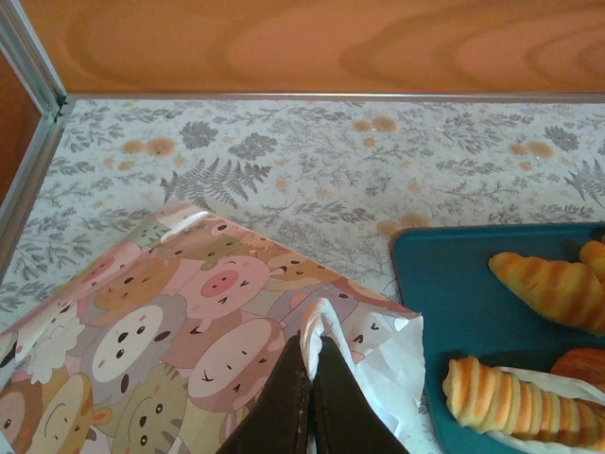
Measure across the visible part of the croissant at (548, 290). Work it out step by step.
Real size ~ 6.5 cm
Endpoints: (541, 315), (557, 260)
Apparent size = sqrt((557 - 541)**2 + (315 - 260)**2) = 57 px
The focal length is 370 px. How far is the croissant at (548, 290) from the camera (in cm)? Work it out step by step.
Distance from the camera = focal length * real size / apparent size = 370 * 6.5 / 57 = 42.2 cm
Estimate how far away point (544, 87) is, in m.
0.710
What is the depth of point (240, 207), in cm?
49.5
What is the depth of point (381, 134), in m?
0.597
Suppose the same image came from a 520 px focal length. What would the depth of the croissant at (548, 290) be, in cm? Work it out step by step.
Distance from the camera = focal length * real size / apparent size = 520 * 6.5 / 57 = 59.3 cm
